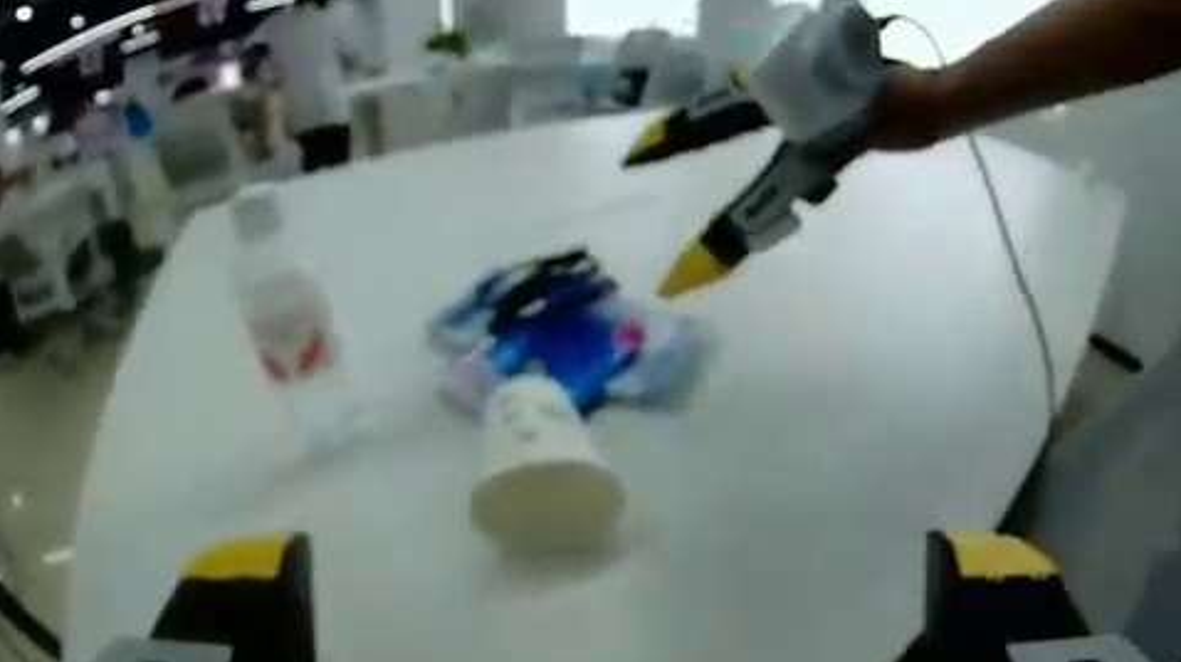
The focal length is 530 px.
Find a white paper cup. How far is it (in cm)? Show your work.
Location: (549, 495)
Endpoints: (485, 464), (604, 464)
Apparent size = 604 - 485 = 119 px
Physical size ≈ 5.5 cm
Depth = focal length * physical size / apparent size = 530 * 5.5 / 119 = 24.5 cm
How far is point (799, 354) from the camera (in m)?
0.405
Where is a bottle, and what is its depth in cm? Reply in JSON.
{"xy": [285, 310], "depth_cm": 26.0}
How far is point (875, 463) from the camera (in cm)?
30.0
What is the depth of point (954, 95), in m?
0.221
